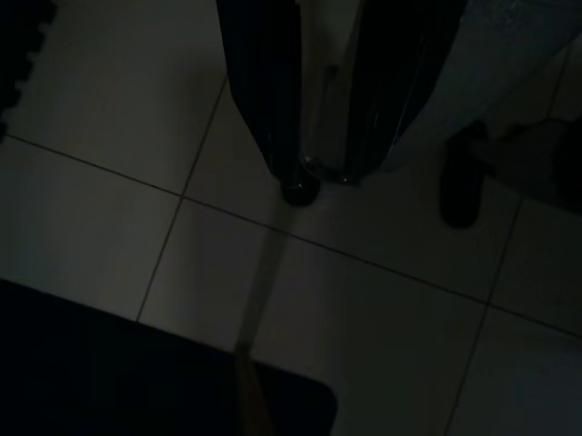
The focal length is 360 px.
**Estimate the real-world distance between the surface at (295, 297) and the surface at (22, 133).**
56.9 centimetres

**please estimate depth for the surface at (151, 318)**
63.9 centimetres

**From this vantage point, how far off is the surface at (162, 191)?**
64.4 centimetres

